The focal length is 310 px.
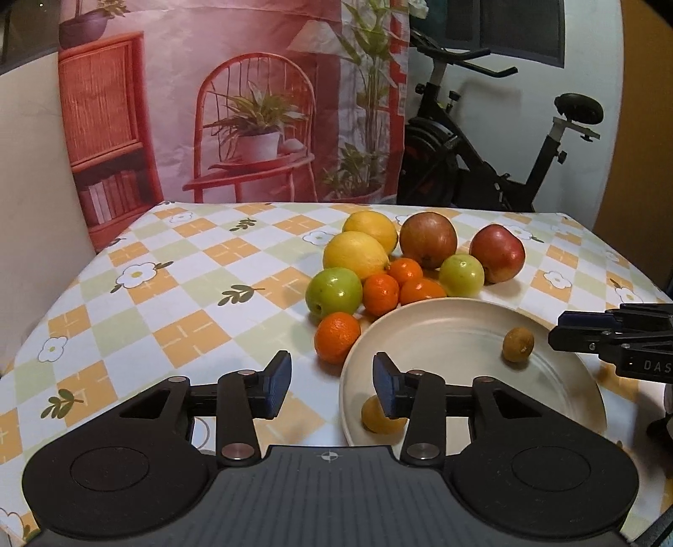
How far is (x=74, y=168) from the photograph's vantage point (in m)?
0.506

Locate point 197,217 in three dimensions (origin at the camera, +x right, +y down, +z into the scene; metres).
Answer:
(-0.217, -0.110, 0.476)

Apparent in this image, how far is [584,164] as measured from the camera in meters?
0.985

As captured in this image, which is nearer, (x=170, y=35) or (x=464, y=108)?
(x=170, y=35)

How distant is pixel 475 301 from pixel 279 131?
831mm

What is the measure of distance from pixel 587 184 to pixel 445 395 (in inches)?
60.23

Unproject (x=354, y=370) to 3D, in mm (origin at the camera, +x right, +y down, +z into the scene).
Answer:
(16, 57, 202)

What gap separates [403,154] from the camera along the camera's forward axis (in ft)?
4.541

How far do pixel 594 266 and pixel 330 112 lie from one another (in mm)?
922

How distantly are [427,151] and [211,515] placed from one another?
4.843 ft

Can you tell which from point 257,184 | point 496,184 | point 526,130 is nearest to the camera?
point 257,184

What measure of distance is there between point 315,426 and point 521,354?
0.548 feet

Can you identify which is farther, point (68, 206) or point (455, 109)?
point (455, 109)

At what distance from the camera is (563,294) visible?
308 mm

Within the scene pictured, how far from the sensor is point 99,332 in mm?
247

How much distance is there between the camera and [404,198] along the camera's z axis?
4.851ft

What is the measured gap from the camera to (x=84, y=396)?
18.6 centimetres

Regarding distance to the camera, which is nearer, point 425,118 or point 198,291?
point 198,291

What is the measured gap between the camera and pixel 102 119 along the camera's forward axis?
50.1 cm

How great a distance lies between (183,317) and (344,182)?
39.30 inches

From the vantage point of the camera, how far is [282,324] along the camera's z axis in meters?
0.272

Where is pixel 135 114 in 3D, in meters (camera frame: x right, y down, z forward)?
(-0.458, -0.400, 0.556)

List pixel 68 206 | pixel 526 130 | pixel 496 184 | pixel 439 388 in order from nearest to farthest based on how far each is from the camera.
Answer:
pixel 439 388
pixel 68 206
pixel 496 184
pixel 526 130
